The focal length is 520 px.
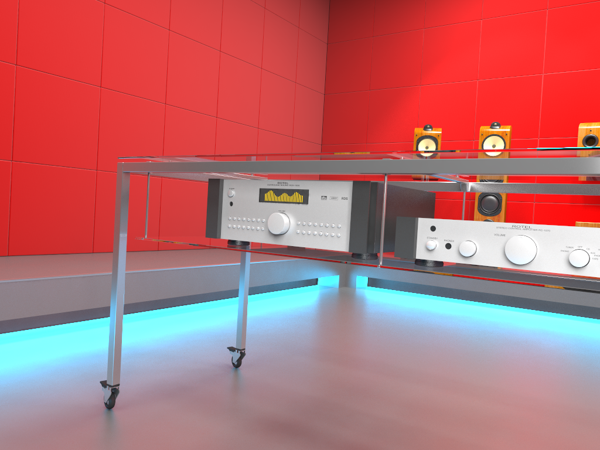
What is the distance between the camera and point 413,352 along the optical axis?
2.22 metres

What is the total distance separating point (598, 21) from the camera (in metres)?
3.83

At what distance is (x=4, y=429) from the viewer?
1.27 m

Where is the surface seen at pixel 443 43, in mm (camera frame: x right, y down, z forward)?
(1238, -1567, 4490)

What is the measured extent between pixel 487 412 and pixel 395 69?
3762 mm

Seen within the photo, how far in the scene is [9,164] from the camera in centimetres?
271

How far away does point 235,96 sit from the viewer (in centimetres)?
411

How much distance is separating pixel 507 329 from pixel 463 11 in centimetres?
286

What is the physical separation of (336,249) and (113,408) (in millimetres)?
834

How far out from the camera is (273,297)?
11.1 feet

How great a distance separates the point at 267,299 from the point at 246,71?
1.93m

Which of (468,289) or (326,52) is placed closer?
(468,289)

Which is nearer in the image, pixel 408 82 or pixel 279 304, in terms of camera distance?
pixel 279 304

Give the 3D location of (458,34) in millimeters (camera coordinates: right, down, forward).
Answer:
(1348, -1621, 4418)

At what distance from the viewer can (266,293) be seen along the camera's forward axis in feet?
11.7

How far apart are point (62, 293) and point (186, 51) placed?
214 cm

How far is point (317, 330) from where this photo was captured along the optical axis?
8.32 feet

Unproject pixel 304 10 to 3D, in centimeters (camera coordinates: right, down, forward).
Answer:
(5, -199, 481)

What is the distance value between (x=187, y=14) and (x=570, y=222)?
126 inches

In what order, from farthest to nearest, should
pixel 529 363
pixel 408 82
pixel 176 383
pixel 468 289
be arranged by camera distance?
pixel 408 82 > pixel 468 289 > pixel 529 363 > pixel 176 383

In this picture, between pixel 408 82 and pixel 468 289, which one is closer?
pixel 468 289

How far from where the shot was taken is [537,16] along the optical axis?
13.4ft

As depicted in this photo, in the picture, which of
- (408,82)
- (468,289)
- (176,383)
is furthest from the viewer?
(408,82)
